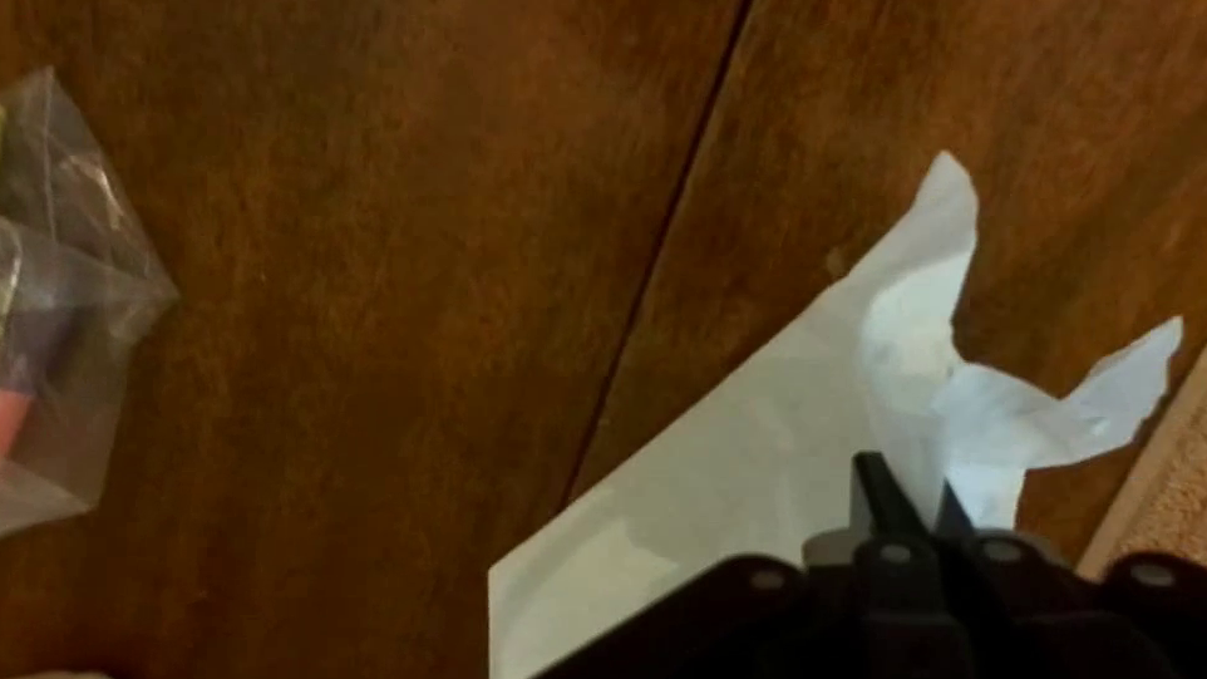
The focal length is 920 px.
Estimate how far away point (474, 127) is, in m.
0.21
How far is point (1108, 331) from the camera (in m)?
0.24
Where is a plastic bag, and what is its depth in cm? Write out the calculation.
Position in the image: (70, 411)
Endpoints: (50, 69), (50, 521)
Apparent span = 521 - 69 = 452 px
Physical span ≈ 10.4 cm
Distance from the camera = focal length × physical span / apparent span = 920 × 10.4 / 452 = 21.2 cm
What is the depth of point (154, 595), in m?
0.25
